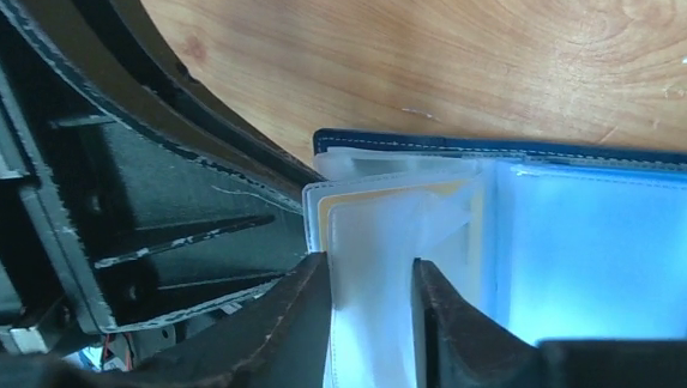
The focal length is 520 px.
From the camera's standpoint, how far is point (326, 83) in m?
0.213

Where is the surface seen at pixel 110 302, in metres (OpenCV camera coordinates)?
(-0.064, 0.030, 0.148)

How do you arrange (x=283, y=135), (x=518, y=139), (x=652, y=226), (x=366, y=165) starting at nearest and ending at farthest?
(x=652, y=226)
(x=518, y=139)
(x=366, y=165)
(x=283, y=135)

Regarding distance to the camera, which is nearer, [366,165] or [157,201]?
[157,201]

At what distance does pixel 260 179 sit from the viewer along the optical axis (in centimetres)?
14.7

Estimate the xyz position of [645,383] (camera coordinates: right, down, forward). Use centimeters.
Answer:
(1.9, 1.2, 3.0)

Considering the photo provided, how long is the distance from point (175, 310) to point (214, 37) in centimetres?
14.5

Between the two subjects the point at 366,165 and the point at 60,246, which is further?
the point at 366,165

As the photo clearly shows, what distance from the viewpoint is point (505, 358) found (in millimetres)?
74

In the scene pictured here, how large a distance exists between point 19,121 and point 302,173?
7.5 cm

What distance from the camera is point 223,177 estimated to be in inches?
5.82

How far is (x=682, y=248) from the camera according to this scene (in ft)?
0.422

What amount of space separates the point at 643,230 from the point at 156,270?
142 mm

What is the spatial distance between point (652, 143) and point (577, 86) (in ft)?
0.089

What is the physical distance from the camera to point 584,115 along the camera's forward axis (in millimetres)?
149

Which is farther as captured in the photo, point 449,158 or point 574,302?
point 449,158

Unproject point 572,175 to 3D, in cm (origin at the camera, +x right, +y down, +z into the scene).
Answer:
(6.7, -0.6, 14.5)

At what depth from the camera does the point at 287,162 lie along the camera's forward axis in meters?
0.167

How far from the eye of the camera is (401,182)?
0.141 metres

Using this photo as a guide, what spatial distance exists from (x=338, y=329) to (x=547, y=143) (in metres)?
0.087

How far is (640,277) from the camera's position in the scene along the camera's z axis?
0.447 feet

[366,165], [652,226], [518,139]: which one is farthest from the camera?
[366,165]
